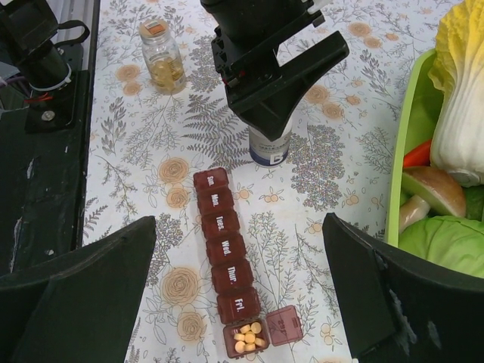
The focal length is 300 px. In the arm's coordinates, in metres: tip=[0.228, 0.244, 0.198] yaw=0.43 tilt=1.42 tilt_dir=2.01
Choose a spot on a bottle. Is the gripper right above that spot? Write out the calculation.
Bottle: at (160, 49)
Where the gripper would land: (245, 292)
Offset right in the picture ≈ -0.112 m
Offset up in the picture ≈ 0.297 m
Picture right, in the arm's axes = (cos(yaw), sin(yaw)) = (cos(0.43), sin(0.43)) = (0.909, 0.417)
Picture up, in the arm's axes = (-sin(yaw), cos(yaw)) = (-0.417, 0.909)
Move = offset right × picture right + offset up × picture up = -0.112 × (0.909, 0.417) + 0.297 × (-0.417, 0.909) = (-0.226, 0.223) m
Target = tip + move = (0.228, 0.244) + (-0.226, 0.223) = (0.002, 0.467) m
Distance to move = √((-0.226)² + 0.223²) = 0.317 m
Lined up (within 0.02 m)? 0.317 ≥ 0.02, so no
